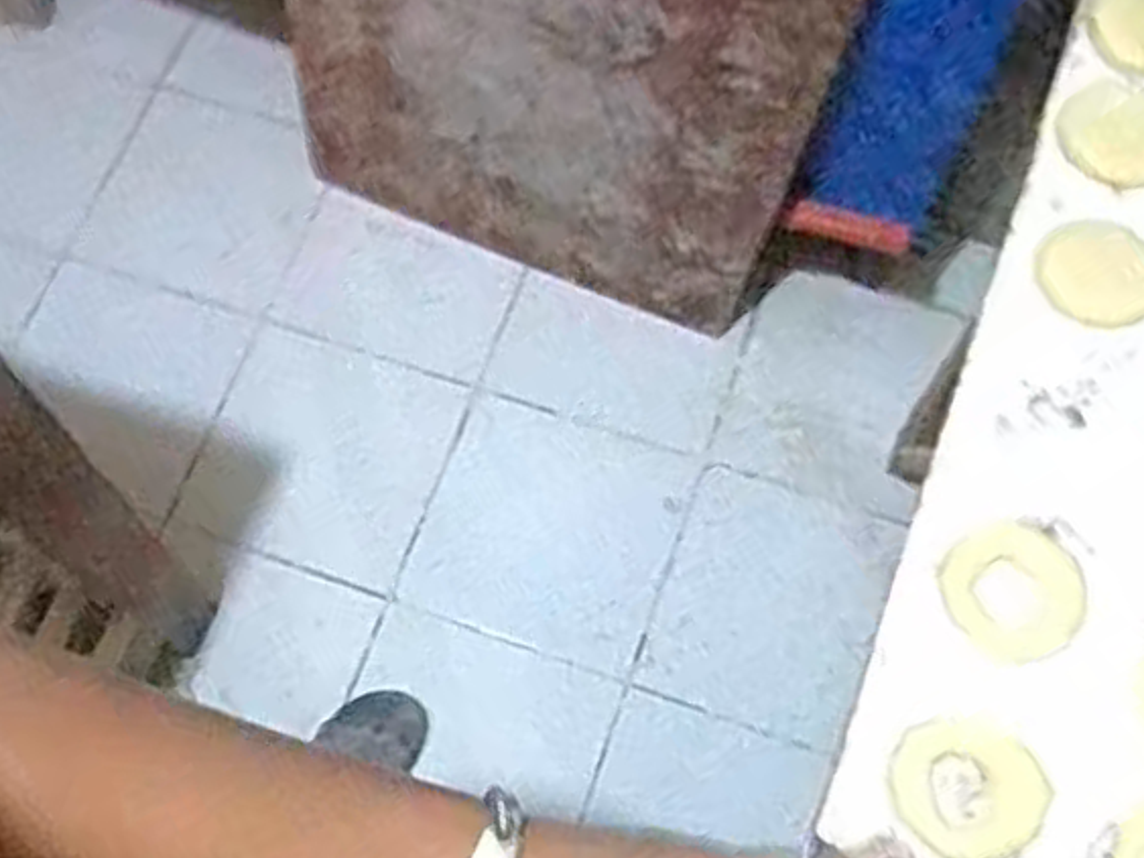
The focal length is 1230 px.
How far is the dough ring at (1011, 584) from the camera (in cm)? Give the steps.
Edge pixels: (936, 587), (1087, 588)
Physical span ≈ 7.6 cm
Span in pixels = √((1087 - 936)² + (588 - 587)²) = 151 px
Distance = focal length × physical span / span in pixels = 1230 × 7.6 / 151 = 61.9 cm
